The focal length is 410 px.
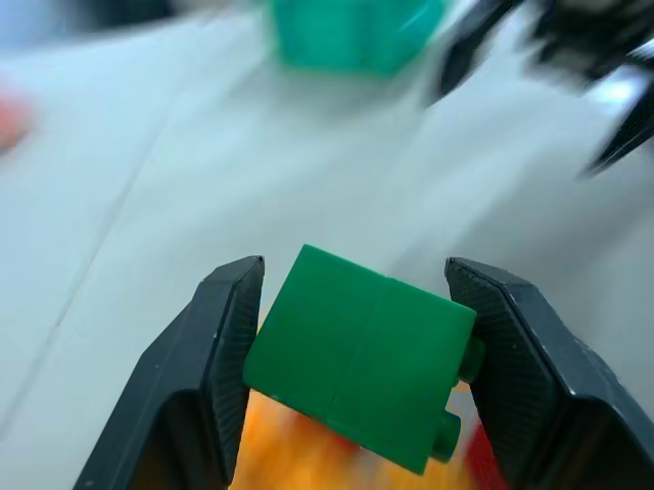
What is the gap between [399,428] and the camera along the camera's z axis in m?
0.07

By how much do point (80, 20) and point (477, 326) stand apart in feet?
3.38

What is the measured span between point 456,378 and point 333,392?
22 millimetres

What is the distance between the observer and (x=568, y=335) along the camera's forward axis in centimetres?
6.5

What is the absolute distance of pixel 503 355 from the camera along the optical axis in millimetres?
71

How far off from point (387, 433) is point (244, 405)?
2.8cm

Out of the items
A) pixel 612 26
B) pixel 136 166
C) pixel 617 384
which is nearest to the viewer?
pixel 617 384

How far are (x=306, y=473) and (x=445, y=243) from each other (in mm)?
154

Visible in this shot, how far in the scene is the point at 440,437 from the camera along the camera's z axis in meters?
0.07

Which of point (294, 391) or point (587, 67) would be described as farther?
point (587, 67)

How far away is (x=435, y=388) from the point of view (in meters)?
0.07

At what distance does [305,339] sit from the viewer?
7.5 cm

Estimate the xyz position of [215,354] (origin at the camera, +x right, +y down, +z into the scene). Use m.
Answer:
(-0.017, 0.017, 0.062)

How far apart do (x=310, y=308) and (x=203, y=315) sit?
0.02 meters

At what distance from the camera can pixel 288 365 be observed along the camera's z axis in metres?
0.07

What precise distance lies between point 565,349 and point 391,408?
3.0 cm

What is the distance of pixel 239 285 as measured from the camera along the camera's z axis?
8.0 cm

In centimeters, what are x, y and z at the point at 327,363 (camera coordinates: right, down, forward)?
(0.0, 2.2, 7.4)

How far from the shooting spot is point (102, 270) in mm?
288

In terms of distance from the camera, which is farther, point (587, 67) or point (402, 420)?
point (587, 67)

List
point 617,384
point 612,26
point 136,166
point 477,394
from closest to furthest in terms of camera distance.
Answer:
1. point 617,384
2. point 477,394
3. point 612,26
4. point 136,166

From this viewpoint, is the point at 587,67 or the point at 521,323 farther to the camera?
the point at 587,67

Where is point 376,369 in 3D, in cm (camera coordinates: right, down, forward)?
(0.9, 2.2, 7.3)
